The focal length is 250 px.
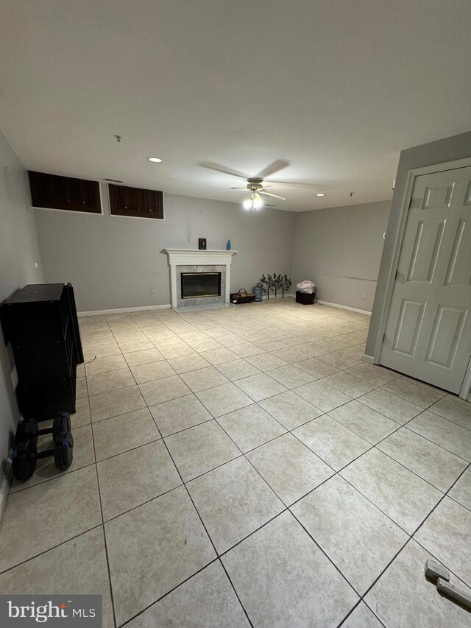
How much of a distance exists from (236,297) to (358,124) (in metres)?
4.35

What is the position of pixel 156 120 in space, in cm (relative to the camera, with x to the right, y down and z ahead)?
(-69, -168, 216)

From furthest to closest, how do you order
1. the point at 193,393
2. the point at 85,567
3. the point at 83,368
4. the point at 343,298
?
the point at 343,298 → the point at 83,368 → the point at 193,393 → the point at 85,567

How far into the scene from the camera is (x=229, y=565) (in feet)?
3.65

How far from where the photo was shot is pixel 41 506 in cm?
134

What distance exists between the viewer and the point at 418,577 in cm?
109

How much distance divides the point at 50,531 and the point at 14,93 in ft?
9.24

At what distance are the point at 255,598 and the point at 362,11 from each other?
101 inches

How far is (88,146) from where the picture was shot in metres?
2.77

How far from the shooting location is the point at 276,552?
117 centimetres

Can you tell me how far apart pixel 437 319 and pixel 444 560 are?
6.82ft

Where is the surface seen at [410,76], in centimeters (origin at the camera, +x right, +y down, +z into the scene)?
(107, -145, 152)

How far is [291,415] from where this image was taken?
2137mm

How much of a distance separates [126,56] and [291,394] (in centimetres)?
276

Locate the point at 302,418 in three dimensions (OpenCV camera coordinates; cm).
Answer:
(56, 88, 210)

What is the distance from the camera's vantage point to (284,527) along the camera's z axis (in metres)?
1.28

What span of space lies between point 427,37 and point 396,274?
6.53 ft

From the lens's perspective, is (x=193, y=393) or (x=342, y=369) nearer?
(x=193, y=393)

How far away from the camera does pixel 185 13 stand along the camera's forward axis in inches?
46.1

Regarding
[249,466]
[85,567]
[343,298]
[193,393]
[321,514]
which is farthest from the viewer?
[343,298]

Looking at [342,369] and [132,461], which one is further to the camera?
[342,369]

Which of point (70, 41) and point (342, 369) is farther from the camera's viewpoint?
point (342, 369)

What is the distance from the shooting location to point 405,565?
113cm
